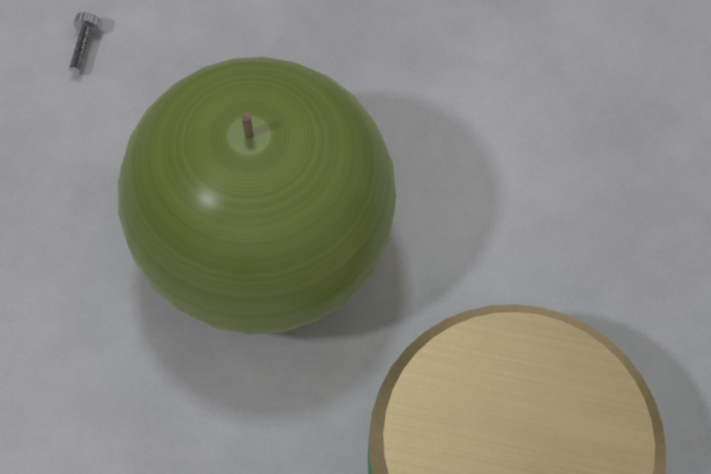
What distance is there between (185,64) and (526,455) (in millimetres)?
187

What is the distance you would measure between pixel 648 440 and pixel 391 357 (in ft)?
0.287

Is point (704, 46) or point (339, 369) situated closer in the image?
point (339, 369)

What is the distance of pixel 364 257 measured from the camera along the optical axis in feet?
1.272

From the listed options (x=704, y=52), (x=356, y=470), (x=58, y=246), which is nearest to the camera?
(x=356, y=470)

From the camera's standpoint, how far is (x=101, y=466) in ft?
1.350

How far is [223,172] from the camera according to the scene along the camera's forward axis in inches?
14.49

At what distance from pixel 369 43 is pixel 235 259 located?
0.438 ft

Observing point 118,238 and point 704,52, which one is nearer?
point 118,238

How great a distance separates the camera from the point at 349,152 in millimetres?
378

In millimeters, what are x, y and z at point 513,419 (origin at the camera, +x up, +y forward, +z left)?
(-52, 382, -45)

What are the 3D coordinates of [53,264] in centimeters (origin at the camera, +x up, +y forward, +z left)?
(-0.9, 43.9, 9.9)

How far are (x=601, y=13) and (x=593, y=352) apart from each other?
0.478 ft

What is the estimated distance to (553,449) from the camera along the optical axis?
14.90 inches

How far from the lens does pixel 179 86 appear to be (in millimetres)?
391

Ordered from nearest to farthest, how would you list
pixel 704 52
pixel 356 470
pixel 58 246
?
1. pixel 356 470
2. pixel 58 246
3. pixel 704 52

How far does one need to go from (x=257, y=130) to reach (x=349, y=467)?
111mm

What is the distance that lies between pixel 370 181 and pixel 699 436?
13.3 cm

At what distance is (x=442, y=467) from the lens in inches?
14.81

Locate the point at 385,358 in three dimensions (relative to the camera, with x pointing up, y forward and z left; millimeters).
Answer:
(-39, 426, -10)

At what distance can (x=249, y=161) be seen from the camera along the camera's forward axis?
1.208 feet

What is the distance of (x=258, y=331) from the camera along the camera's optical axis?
39.7 cm
